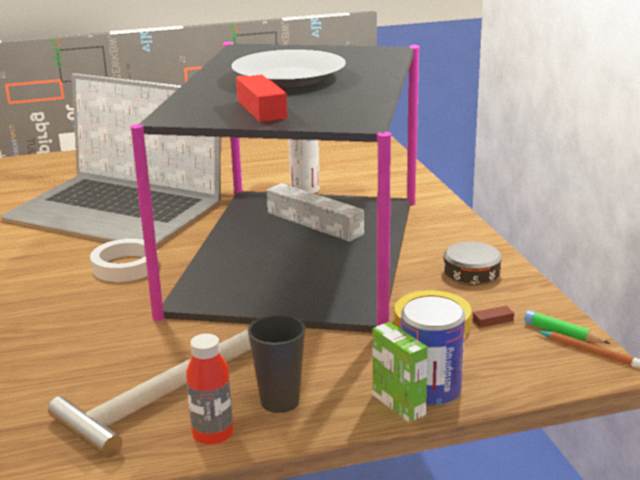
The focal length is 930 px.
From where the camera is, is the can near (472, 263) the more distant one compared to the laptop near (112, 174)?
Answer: No.
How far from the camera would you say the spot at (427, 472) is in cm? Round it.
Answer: 195
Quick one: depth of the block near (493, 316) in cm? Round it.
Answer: 125
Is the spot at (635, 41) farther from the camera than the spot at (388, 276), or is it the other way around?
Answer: spot at (635, 41)
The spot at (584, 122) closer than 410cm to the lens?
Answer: Yes.
